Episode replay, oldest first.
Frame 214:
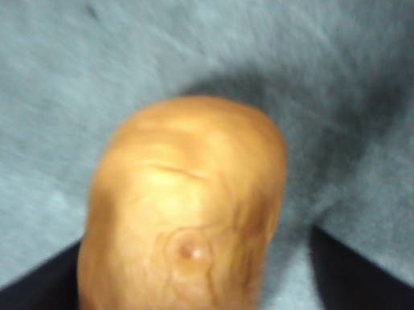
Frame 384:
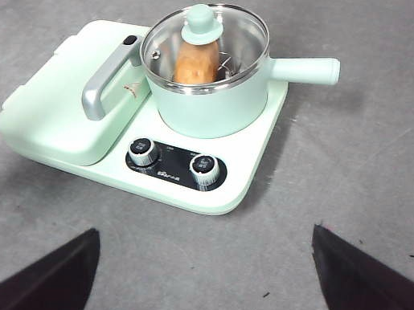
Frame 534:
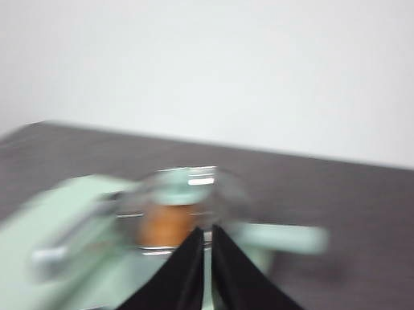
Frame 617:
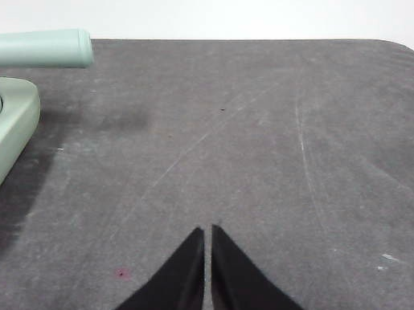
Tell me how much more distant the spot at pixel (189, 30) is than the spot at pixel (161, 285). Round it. around 0.60m
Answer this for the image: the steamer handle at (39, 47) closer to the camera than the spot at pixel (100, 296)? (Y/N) N
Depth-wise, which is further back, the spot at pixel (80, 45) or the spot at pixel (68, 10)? the spot at pixel (68, 10)
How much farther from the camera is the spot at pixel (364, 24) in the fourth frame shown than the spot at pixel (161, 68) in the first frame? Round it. 0.58m
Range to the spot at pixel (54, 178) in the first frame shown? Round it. around 0.13m
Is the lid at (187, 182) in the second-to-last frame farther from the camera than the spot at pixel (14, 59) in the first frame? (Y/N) Y
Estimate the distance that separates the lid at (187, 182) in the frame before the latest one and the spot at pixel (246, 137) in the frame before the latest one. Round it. around 0.44m
